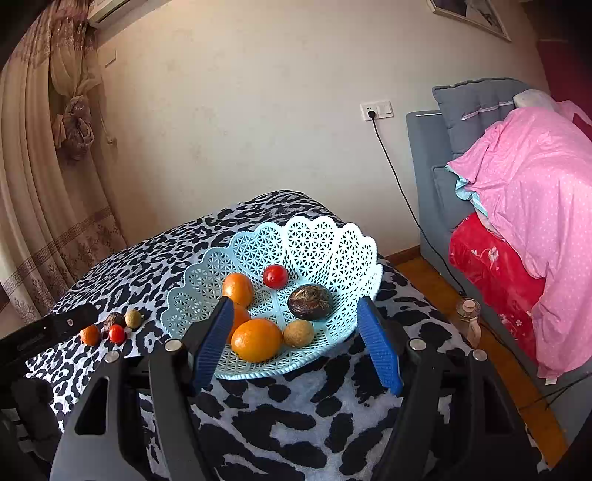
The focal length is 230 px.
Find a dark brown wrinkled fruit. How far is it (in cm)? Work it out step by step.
Position in the image: (311, 301)
Edges: (289, 309), (331, 295)
Size in pixels = √((331 − 289)² + (309 − 295)²) = 44 px
Real size ≈ 4.2 cm
Depth = focal length × real size / size in pixels = 230 × 4.2 / 44 = 22.0 cm
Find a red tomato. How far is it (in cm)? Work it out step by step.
Position in the image: (274, 274)
Edges: (262, 276), (288, 276)
Size in pixels = 288 − 262 = 26 px
Real size ≈ 2.9 cm
Depth = focal length × real size / size in pixels = 230 × 2.9 / 26 = 25.7 cm
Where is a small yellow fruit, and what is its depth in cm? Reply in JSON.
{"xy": [299, 333], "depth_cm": 17.4}
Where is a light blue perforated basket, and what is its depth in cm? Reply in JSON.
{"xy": [321, 252], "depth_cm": 27.1}
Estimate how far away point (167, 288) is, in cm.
32.6
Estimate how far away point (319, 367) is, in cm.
16.2
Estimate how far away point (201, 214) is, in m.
1.09
